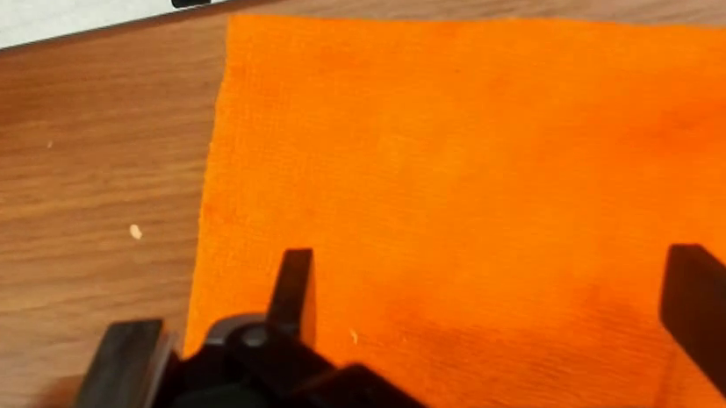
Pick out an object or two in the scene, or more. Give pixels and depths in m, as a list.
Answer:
- orange towel (483,184): 0.205 m

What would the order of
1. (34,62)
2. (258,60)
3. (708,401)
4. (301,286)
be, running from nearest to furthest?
1. (301,286)
2. (708,401)
3. (258,60)
4. (34,62)

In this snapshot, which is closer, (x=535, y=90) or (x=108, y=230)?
(x=535, y=90)

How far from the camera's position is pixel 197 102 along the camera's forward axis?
0.749 feet

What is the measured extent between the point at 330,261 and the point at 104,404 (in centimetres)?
12.7

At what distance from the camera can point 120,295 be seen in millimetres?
246

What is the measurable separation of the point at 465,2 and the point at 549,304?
9.9 cm

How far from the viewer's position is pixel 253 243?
227 millimetres

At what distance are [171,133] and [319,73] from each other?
0.060 m

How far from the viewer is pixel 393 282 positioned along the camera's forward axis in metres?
0.216

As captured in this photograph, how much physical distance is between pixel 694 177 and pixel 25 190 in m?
0.236

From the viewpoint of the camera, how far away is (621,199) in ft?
0.639

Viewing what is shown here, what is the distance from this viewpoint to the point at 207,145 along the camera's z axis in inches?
9.02

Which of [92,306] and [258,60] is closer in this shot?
[258,60]

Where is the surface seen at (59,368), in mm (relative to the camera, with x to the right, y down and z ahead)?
(-119, 65, 257)

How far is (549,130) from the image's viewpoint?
0.198m

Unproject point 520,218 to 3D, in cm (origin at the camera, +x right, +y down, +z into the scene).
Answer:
(5.0, 0.5, 20.3)

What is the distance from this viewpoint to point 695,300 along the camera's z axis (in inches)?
5.69
